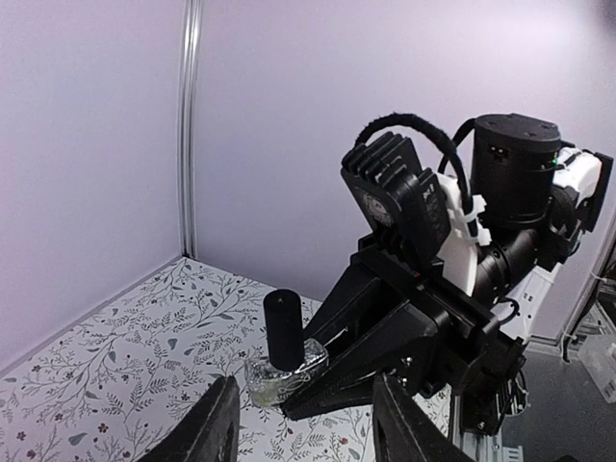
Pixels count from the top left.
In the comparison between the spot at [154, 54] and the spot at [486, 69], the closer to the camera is the spot at [486, 69].
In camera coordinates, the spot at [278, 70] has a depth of 25.6 inches.
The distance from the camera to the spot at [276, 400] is 5.5 inches.
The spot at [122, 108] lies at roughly 22.9 inches from the camera.
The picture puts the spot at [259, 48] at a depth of 25.5 inches.
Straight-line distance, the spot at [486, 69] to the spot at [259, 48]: 18.7 inches.
